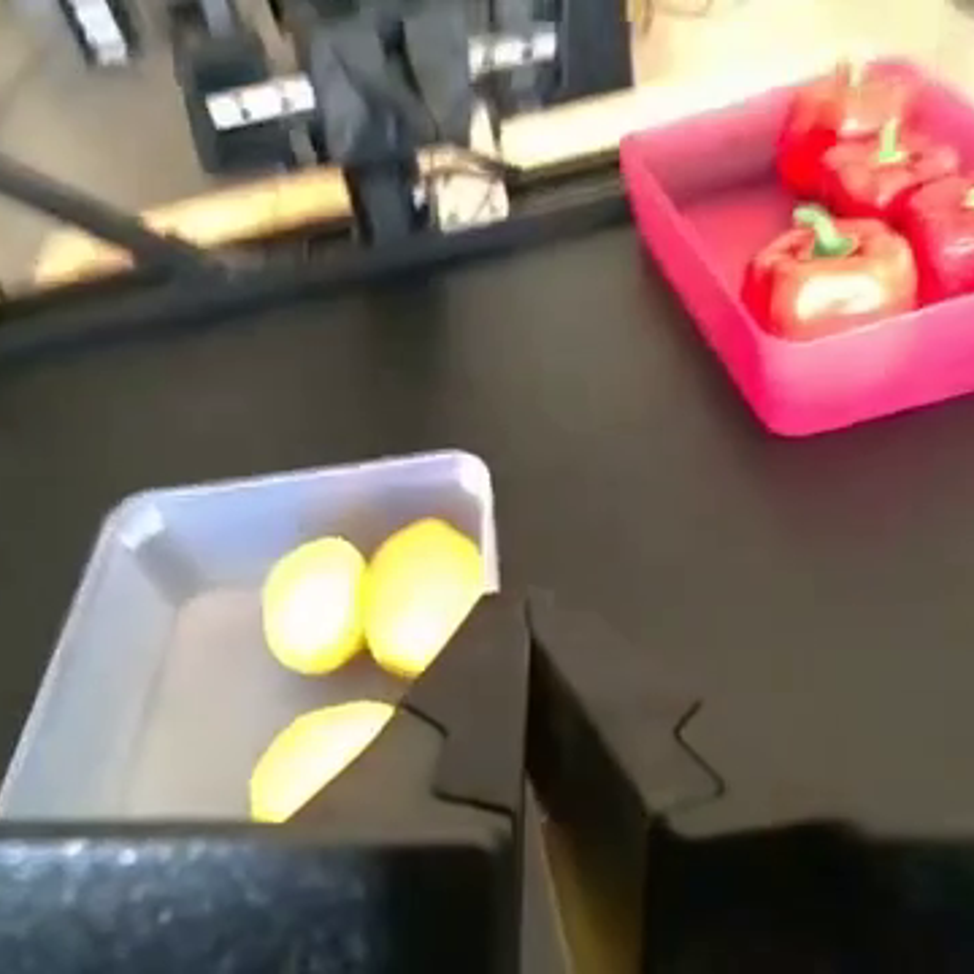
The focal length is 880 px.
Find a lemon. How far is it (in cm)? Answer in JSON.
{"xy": [428, 566], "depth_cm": 37.2}
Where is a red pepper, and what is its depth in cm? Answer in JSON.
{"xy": [831, 280], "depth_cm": 40.0}
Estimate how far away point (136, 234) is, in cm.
60.0
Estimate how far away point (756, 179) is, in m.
0.59
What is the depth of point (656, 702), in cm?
7.4
